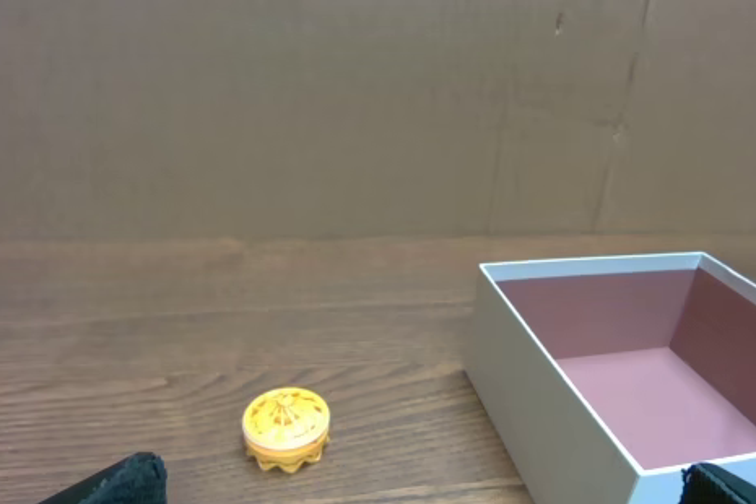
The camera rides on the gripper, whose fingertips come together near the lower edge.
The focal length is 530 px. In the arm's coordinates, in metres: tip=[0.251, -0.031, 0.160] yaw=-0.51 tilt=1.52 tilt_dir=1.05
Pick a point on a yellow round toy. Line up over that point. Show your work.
Yellow round toy: at (288, 413)
Where the gripper would land: below the image
Offset right in the image ≈ -0.069 m
Offset up in the image ≈ 0.177 m
Image right, in the arm's axes = (cos(yaw), sin(yaw)) = (cos(-0.51), sin(-0.51)) = (0.873, -0.488)
Image up, in the arm's axes = (-sin(yaw), cos(yaw)) = (0.488, 0.873)
Move = offset right · image right + offset up · image up = -0.069 · (0.873, -0.488) + 0.177 · (0.488, 0.873) = (0.026, 0.188) m
New position = tip + move = (0.251, -0.031) + (0.026, 0.188) = (0.277, 0.157) m
Length of the move = √(0.026² + 0.188²) = 0.190 m
Lined up to begin with (within 0.02 m)? 0.190 ≥ 0.02, so no
